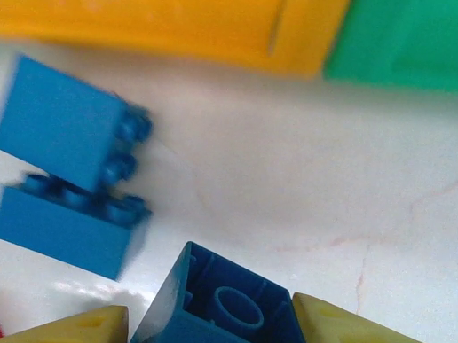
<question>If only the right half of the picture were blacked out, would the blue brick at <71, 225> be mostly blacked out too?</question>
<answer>No</answer>
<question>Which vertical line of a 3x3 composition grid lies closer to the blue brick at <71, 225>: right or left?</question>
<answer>Left</answer>
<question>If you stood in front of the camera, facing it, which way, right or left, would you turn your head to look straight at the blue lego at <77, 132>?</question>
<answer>Right</answer>
